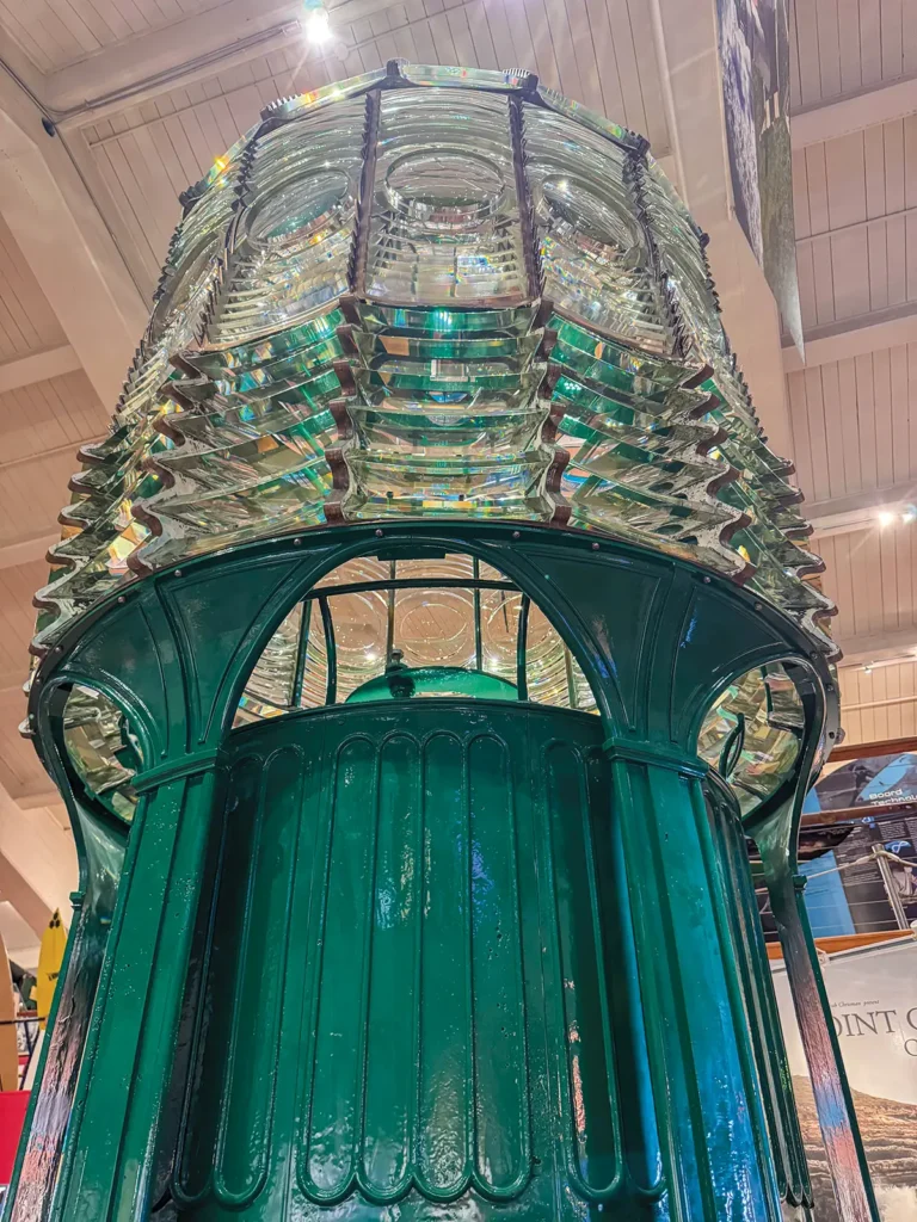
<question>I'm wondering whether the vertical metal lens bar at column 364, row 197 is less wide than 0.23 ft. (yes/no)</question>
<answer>Yes.</answer>
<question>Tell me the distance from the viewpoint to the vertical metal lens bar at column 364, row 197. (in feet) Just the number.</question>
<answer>16.3</answer>
